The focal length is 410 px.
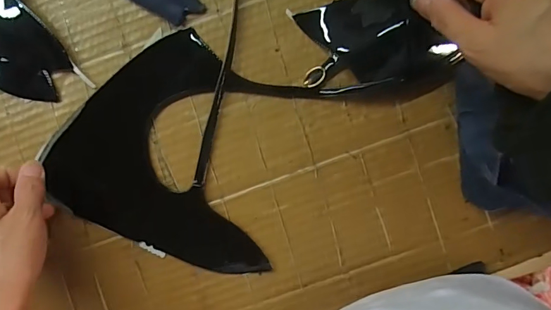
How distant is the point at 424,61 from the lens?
34.2cm

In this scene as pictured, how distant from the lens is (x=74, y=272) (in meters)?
0.344

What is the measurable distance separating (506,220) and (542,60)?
161 millimetres

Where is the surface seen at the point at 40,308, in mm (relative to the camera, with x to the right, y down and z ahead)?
(-203, 132, 346)

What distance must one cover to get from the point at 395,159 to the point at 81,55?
27.8cm

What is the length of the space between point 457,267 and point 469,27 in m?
0.196

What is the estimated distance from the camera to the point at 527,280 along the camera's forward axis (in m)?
0.395

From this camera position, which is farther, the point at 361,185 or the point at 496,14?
the point at 361,185

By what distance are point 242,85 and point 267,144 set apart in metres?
0.054

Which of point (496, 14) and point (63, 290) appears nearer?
point (496, 14)

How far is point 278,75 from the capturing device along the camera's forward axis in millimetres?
346

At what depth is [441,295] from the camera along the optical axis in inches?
11.07

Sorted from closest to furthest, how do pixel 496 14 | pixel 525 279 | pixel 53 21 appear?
1. pixel 496 14
2. pixel 53 21
3. pixel 525 279

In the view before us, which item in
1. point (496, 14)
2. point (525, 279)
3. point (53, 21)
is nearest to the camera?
point (496, 14)

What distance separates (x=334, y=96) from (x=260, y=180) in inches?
3.70

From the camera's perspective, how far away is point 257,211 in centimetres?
35.1

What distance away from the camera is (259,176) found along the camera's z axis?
350mm

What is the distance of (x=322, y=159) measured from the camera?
35.2 cm

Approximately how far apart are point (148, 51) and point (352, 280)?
25.7 cm

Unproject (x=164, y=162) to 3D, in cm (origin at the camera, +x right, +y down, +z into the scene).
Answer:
(-9.5, 0.6, 34.5)

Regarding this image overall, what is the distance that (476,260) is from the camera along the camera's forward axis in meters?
0.358

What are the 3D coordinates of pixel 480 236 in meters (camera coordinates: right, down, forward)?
(0.167, 0.066, 0.358)
